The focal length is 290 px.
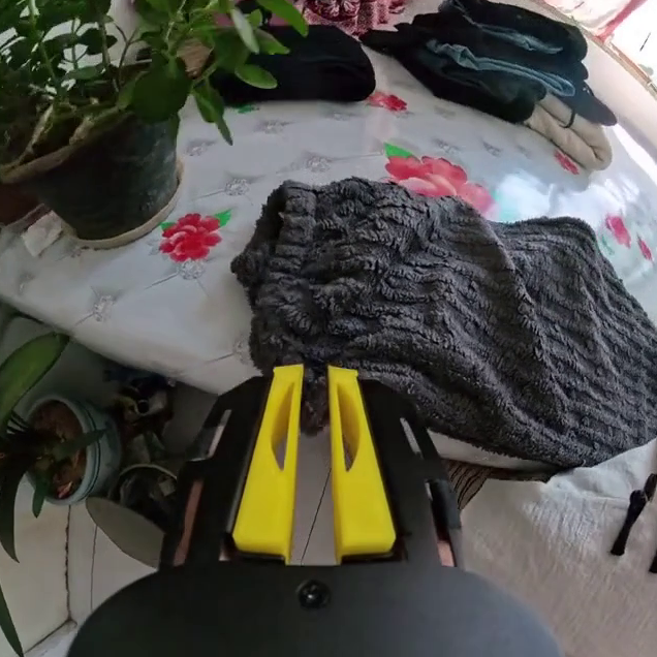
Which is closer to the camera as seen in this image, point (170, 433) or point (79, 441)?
point (79, 441)

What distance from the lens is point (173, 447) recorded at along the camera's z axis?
80.6cm

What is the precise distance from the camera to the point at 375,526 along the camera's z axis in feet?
0.191

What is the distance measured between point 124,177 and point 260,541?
0.295 metres

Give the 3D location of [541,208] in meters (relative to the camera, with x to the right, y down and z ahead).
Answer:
(0.347, -0.209, 0.385)

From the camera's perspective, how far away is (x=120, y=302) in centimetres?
25.7

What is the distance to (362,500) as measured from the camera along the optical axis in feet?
0.213

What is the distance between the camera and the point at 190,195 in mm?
313

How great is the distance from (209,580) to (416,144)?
0.499 metres

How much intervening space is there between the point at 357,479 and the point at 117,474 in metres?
0.744

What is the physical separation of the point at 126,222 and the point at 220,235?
0.341 feet

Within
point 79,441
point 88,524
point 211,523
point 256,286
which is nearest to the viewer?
point 211,523

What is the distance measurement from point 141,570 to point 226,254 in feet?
3.931

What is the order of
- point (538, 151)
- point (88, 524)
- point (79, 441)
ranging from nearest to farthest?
point (79, 441)
point (538, 151)
point (88, 524)

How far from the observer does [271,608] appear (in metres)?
0.036

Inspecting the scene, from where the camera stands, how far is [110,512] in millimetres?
396

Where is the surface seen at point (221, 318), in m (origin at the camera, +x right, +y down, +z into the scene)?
(-0.099, -0.011, 0.259)

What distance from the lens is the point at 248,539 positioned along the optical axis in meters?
0.054

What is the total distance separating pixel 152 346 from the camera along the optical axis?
253 mm

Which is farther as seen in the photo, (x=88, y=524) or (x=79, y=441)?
(x=88, y=524)

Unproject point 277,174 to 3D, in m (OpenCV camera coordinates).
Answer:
(-0.061, -0.192, 0.331)

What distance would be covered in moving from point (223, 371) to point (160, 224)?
0.193 m

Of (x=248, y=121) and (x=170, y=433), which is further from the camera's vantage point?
(x=170, y=433)
